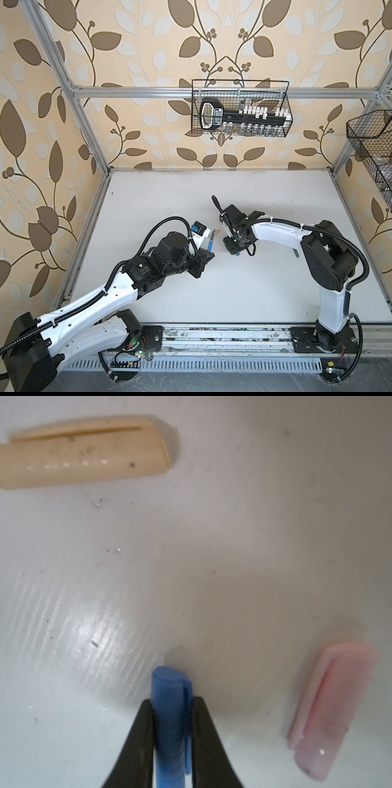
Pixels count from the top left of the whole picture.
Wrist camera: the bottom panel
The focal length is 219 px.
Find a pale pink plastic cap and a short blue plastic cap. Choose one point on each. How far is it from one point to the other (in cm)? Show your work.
Pale pink plastic cap: pixel (332, 708), depth: about 9.1 cm
Short blue plastic cap: pixel (170, 702), depth: about 8.4 cm
Gap in the image plane: about 6.7 cm
Depth gap = 9.1 - 8.4 = 0.7 cm
Total distance = sqrt(gap in the image plane^2 + depth gap^2) = sqrt(6.7^2 + 0.7^2) = 6.7 cm
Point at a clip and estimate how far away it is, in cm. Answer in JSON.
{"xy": [77, 454], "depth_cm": 6.8}
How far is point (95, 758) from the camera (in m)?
0.105
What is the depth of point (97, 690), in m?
0.097
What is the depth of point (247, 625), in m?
0.090
